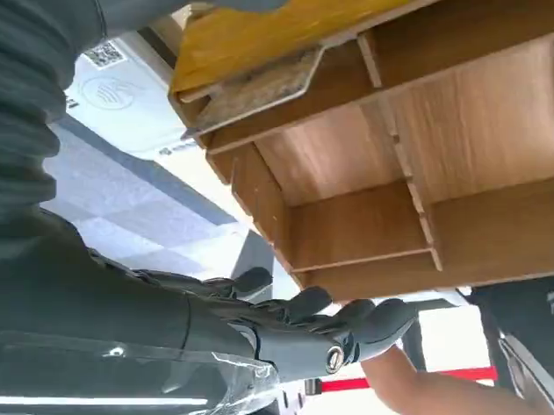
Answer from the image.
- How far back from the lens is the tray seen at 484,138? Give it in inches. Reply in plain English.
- In this image, the depth of the tray seen at 484,138 is roughly 8.7 in.
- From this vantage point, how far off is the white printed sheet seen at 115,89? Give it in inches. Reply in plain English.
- The estimated depth of the white printed sheet seen at 115,89 from the camera is 9.8 in.
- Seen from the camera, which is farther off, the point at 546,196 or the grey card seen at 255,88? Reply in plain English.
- In terms of distance to the camera, between the point at 546,196 and the grey card seen at 255,88 the larger belongs to the point at 546,196.
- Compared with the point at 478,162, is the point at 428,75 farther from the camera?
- Nope
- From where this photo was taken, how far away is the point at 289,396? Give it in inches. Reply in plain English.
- In this image, the depth of the point at 289,396 is roughly 50.3 in.
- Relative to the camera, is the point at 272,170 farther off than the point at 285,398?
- Nope
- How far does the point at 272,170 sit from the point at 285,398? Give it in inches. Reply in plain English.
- The distance from the point at 285,398 to the point at 272,170 is 46.8 in.
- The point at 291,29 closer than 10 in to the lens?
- Yep
